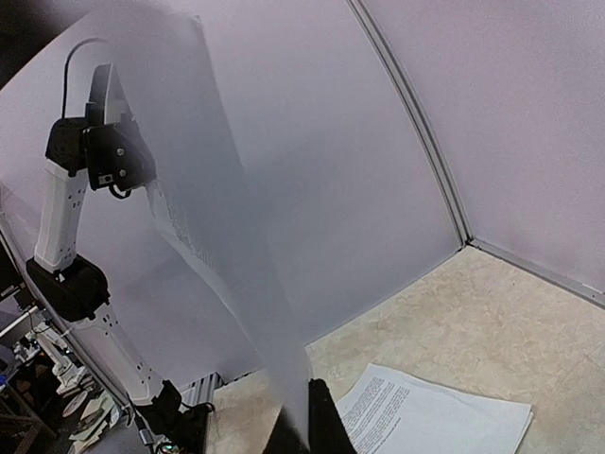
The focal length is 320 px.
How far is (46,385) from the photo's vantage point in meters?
2.381

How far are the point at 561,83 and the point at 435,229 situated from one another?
50.7 centimetres

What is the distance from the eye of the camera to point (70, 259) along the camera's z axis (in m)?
0.422

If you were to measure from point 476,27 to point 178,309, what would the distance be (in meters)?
0.817

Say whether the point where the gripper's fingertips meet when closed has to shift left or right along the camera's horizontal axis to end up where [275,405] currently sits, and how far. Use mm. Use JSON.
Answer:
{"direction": "left", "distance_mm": 56}

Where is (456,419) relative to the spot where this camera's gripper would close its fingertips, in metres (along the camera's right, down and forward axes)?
(0.201, 0.204, 0.249)

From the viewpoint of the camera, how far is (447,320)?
0.533 m

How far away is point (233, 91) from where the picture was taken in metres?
0.621

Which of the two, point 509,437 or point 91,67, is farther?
point 91,67

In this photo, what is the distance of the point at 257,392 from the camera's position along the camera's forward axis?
2.011 ft

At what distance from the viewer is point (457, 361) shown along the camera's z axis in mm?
436

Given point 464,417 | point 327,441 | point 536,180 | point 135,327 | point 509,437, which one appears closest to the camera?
point 327,441

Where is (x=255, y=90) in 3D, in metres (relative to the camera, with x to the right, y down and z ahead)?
(-0.101, -0.283, 0.628)

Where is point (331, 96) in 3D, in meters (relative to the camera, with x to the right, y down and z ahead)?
(0.059, -0.280, 0.656)

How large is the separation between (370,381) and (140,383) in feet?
1.302

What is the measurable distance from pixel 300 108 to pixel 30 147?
0.657 meters

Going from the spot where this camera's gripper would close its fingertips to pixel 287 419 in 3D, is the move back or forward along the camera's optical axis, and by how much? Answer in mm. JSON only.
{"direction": "back", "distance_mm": 24}

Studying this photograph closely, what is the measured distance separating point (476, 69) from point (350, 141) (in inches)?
12.49

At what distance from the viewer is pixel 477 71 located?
43.4 cm

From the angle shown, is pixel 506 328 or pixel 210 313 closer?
pixel 506 328

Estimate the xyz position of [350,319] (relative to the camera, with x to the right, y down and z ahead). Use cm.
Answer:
(11.3, 22.9, 76.6)

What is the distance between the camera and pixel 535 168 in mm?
422

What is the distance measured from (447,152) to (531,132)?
26.8 cm

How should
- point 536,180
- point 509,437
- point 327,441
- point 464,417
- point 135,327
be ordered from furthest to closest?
point 135,327, point 536,180, point 464,417, point 509,437, point 327,441

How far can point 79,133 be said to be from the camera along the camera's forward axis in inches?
12.61

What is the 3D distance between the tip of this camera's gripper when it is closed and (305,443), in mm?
29

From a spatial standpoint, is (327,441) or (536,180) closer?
(327,441)
